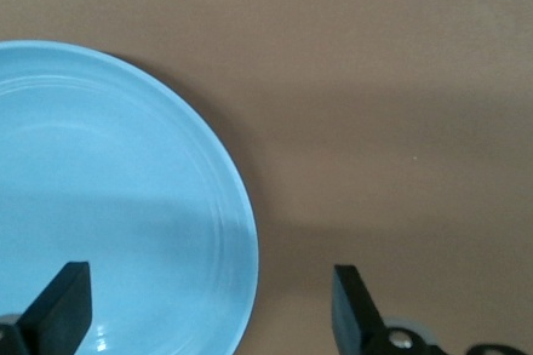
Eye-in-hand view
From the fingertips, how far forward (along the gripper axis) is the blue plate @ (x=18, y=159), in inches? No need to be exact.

3

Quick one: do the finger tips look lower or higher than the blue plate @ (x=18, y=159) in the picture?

lower

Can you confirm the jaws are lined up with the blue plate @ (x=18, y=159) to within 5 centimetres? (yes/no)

no

